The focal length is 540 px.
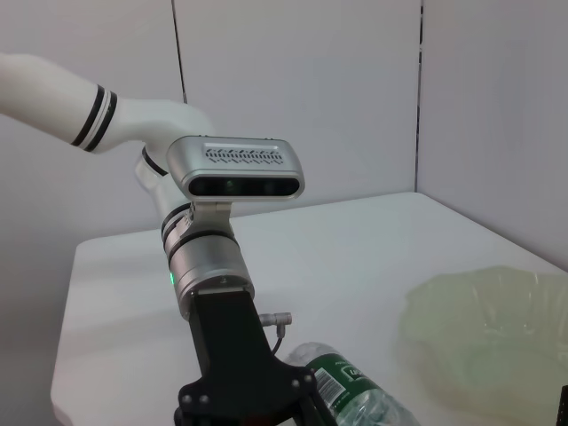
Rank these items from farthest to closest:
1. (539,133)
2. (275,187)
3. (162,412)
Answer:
(539,133) → (162,412) → (275,187)

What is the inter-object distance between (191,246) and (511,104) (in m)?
0.521

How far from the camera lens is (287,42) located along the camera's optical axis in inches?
33.36

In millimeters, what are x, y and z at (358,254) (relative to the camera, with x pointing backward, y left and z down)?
(-755, -96, 56)

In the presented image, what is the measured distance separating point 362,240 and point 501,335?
0.295m

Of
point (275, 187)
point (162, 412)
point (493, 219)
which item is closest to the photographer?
point (275, 187)

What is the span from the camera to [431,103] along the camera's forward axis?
91.2cm

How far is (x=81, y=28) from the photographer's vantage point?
75.4 cm

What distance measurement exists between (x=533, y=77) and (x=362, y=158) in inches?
13.04

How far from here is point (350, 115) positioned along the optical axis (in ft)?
3.016

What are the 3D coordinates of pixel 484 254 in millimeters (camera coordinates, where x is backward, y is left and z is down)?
(-737, -265, 54)

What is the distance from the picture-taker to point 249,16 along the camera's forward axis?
81.8cm

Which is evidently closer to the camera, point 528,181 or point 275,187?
point 275,187

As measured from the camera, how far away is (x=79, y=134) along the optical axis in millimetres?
453

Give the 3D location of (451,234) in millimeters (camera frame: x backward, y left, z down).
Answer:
(-806, -241, 31)

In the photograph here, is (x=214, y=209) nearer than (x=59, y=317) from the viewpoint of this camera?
Yes

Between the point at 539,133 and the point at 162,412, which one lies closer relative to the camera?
the point at 162,412

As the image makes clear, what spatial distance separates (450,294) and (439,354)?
70 millimetres

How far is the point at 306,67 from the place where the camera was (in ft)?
2.856

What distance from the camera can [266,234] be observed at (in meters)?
0.838

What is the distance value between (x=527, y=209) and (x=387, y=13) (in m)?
0.385

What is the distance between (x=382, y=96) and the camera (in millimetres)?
923

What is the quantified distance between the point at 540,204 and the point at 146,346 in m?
0.524
